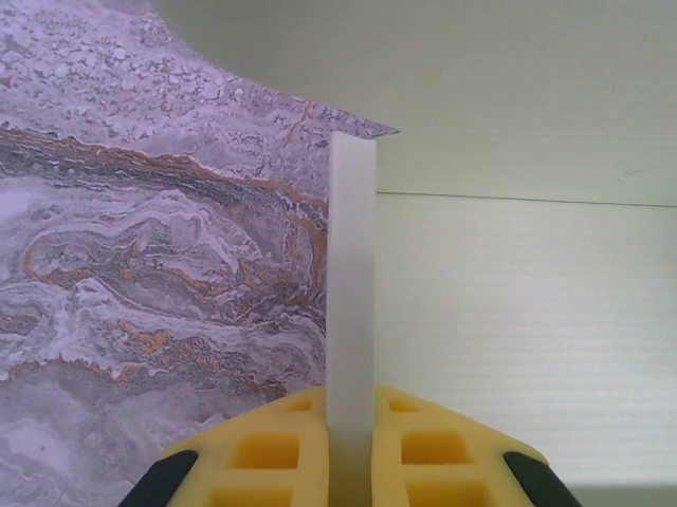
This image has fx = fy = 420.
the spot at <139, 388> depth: 10.5 cm
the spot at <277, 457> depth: 7.2 cm
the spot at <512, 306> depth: 11.5 cm
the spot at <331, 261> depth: 7.5 cm
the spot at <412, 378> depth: 11.0 cm
